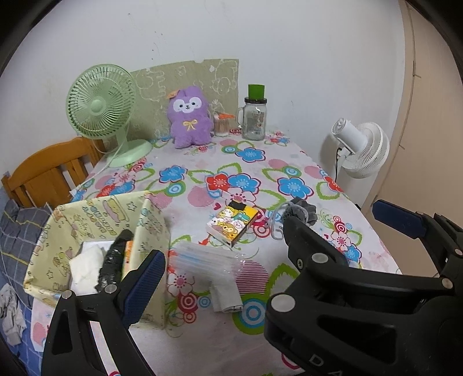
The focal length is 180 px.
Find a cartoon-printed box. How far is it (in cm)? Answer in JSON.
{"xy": [233, 221], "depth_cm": 27.2}
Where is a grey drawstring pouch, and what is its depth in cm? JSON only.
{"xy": [301, 210], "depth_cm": 27.2}
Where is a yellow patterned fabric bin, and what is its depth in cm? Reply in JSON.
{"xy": [95, 228], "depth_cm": 22.4}
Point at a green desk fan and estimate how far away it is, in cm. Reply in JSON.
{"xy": [103, 110], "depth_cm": 31.2}
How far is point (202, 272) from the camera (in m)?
0.213
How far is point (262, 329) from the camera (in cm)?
17.1
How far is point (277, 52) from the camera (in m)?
0.475
